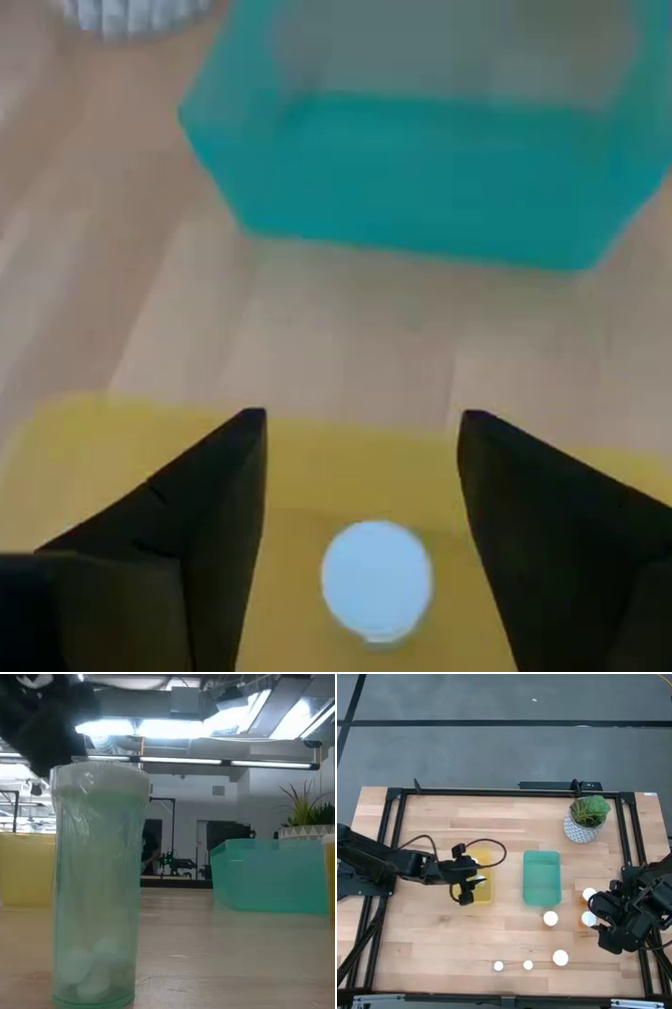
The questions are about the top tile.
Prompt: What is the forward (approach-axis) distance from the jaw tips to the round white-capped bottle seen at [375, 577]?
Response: 2.0 centimeters

